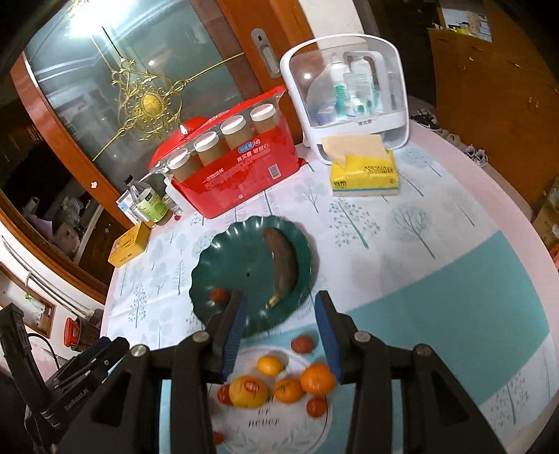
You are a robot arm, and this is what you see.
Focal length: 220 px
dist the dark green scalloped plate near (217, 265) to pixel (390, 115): 49.6 centimetres.
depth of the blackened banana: 33.7 centimetres.
